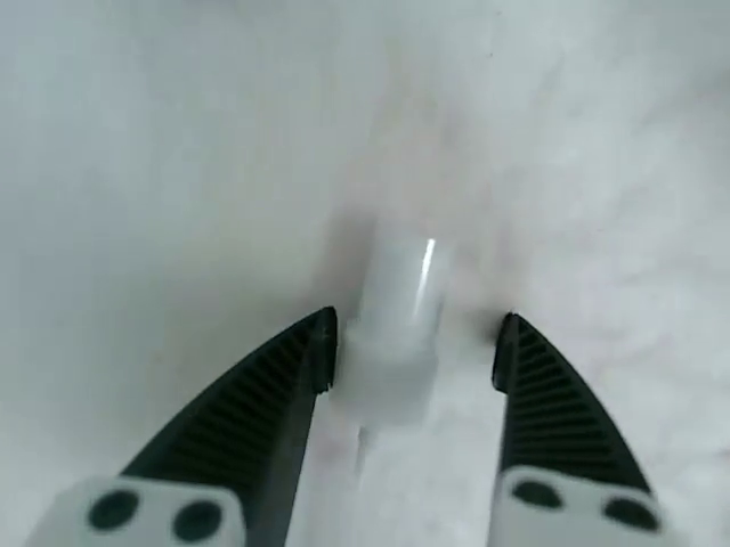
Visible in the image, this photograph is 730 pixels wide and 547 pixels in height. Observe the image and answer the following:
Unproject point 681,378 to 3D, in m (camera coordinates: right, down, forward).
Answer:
(0.082, 0.028, 0.138)

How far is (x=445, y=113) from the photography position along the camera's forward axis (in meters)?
0.124

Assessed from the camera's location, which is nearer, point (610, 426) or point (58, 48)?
point (610, 426)

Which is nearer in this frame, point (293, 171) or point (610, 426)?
point (610, 426)

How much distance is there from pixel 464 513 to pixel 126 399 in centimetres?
10.5

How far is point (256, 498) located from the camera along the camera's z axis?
8.3 centimetres

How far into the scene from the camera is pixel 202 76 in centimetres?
12.9

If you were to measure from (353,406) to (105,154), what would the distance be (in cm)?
9.2

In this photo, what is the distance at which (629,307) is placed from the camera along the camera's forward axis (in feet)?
0.444

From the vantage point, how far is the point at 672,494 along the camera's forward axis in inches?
5.72

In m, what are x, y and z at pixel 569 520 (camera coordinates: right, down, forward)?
(0.027, 0.034, 0.072)

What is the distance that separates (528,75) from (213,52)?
0.076 m

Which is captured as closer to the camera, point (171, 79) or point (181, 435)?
point (181, 435)

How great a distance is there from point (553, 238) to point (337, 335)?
6.3 cm

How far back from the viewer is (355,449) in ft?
0.497

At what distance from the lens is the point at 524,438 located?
93 millimetres

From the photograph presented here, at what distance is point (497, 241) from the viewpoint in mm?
133

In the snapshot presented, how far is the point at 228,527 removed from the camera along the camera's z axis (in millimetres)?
71

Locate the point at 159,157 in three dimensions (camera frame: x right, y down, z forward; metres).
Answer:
(-0.056, -0.030, 0.133)

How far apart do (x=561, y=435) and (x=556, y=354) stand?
2.4 centimetres
